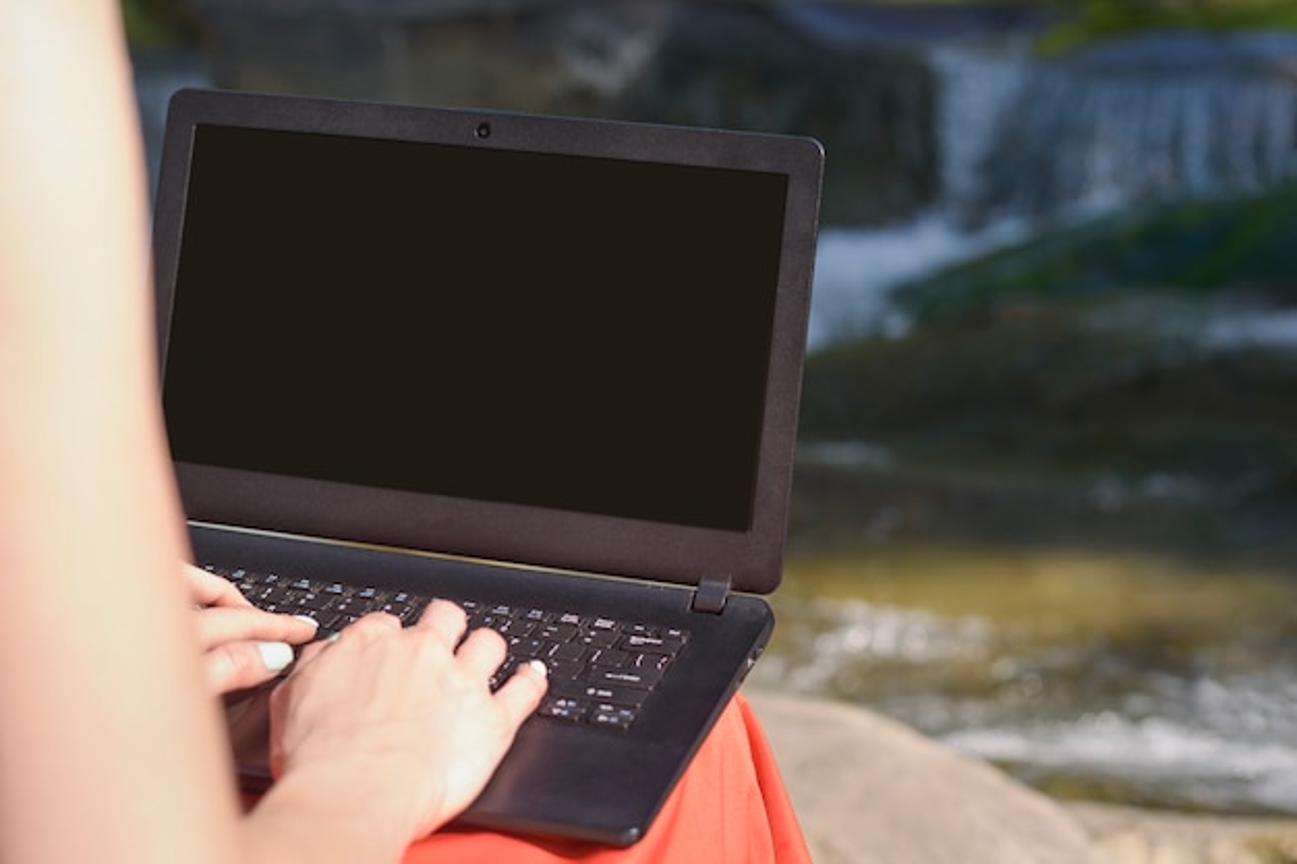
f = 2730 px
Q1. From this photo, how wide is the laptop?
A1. 0.40 m.

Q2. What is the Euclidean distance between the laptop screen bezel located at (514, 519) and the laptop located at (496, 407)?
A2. 0.06 m.

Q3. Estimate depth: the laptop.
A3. 1.38 m.

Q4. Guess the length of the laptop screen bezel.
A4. 0.33 m.

